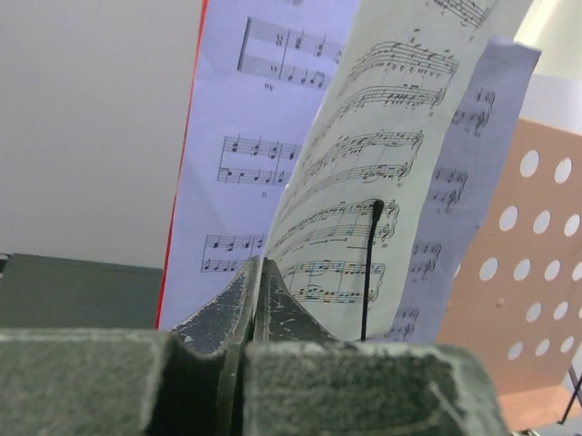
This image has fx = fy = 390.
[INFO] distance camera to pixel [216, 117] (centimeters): 18.0
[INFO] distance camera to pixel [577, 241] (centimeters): 35.3
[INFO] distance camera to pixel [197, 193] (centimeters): 18.9
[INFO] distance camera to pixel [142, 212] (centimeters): 64.3
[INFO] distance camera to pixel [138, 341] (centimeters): 3.4
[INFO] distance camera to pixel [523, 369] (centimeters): 39.4
